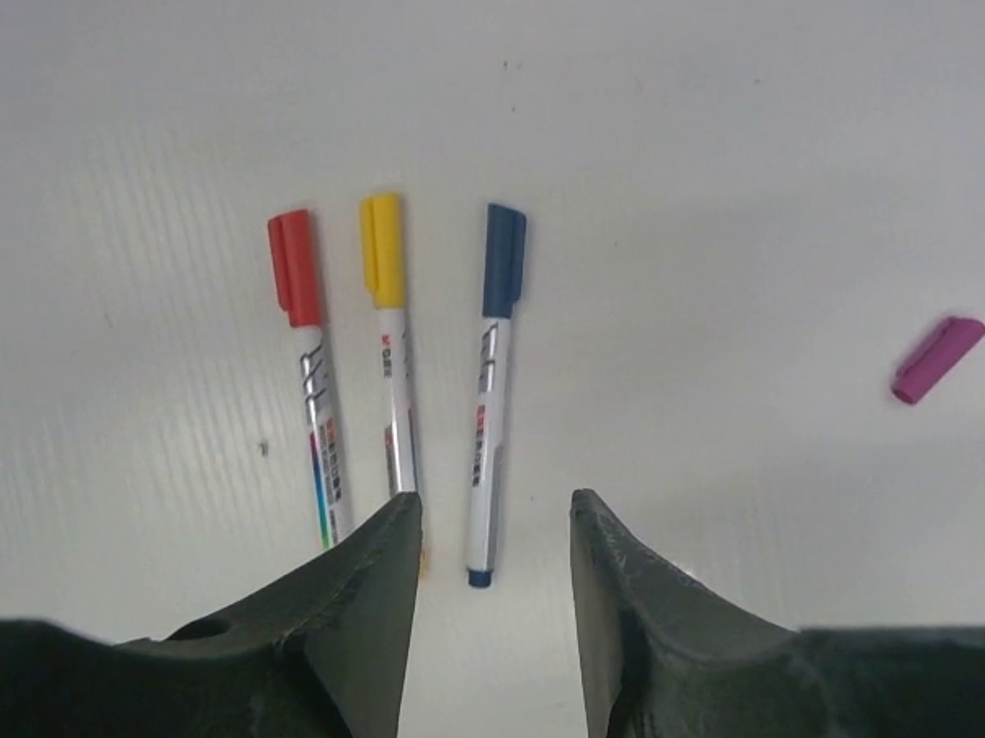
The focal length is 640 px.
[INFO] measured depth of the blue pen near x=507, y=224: 22.6 cm.
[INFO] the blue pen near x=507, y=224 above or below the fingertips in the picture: Above.
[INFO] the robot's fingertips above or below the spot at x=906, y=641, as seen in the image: Above.
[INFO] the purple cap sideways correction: Right: 17.6 cm.
